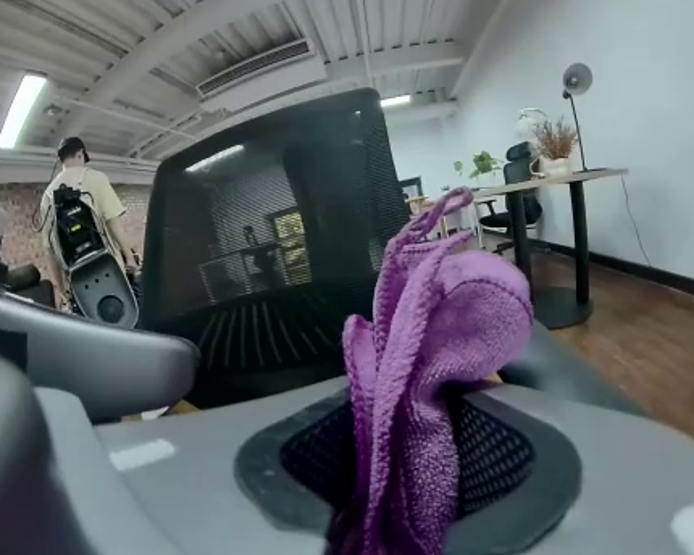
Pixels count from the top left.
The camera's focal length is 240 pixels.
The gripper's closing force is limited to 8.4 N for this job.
The spot at pixel (360,63) vs the spot at pixel (583,204): how much deeper into the scene is the first? (in cm) Round it. Just the number. 178
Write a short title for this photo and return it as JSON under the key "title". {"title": "Robot's-Eye View of an Office"}
Which is farther away in this picture, the cloth at (423,397) or the spot at pixel (547,326)? spot at pixel (547,326)
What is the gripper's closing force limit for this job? The closing force limit is 8.4 N.
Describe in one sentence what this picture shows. A purple cloth is held up in front of a mesh-backed office chair in a bright office, with a person wearing a backpack-like device on the left and a desk with a lamp and plants on the right.
Looking at this photo, what's the depth of the spot at pixel (470,41)? (in cm) Round it. Just the number. 195
How far away does the spot at pixel (296,331) sit from the point where this was shot? (in cm) Round it. Just the number. 36
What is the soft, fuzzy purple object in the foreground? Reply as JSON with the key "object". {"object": "cloth"}
